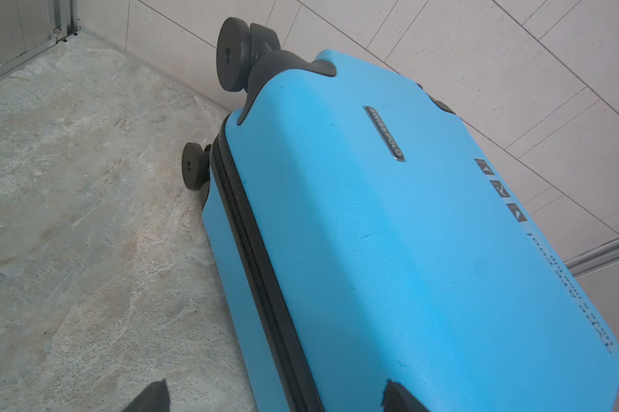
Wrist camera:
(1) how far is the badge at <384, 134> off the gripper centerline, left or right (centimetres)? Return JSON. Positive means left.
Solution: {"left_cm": -8.3}
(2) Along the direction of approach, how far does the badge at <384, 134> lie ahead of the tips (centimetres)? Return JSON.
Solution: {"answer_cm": 15.8}
